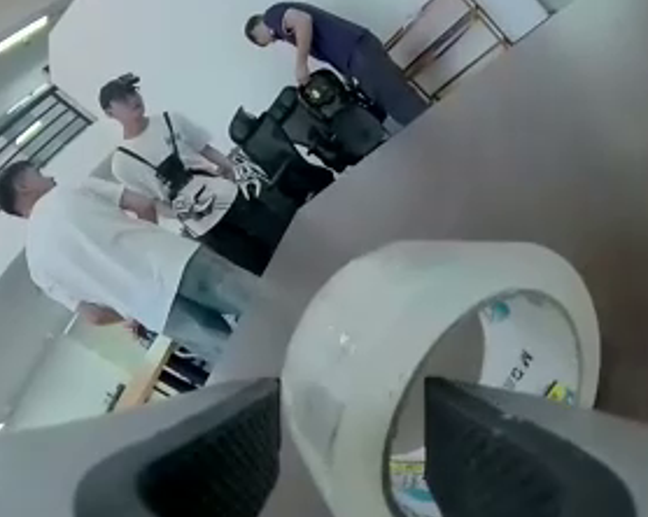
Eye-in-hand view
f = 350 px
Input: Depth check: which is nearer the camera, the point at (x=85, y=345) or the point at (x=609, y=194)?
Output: The point at (x=609, y=194)
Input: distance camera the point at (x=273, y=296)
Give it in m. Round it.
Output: 0.6 meters
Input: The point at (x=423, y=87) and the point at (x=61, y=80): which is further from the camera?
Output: The point at (x=61, y=80)
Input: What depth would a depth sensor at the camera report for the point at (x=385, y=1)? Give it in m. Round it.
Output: 1.9 meters
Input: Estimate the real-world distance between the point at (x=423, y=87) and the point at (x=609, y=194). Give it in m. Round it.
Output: 2.3 meters
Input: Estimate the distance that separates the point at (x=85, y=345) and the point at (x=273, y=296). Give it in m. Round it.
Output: 8.5 meters
